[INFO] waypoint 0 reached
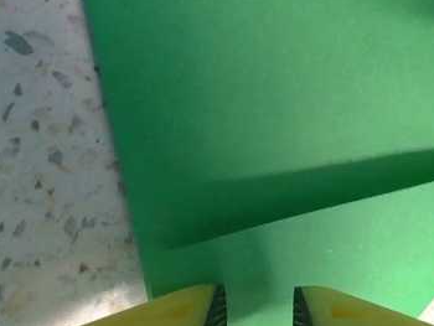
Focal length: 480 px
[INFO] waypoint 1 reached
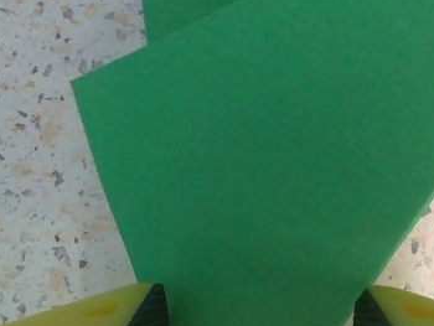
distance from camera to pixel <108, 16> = 4.7 inches
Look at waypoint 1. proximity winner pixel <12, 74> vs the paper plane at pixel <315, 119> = the paper plane at pixel <315, 119>
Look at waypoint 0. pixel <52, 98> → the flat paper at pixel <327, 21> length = 2.4 inches
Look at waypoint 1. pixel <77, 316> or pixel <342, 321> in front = pixel <77, 316>
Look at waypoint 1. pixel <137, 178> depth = 4.3 inches
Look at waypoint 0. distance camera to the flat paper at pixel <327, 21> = 4.2 inches
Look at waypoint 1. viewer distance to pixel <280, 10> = 3.8 inches
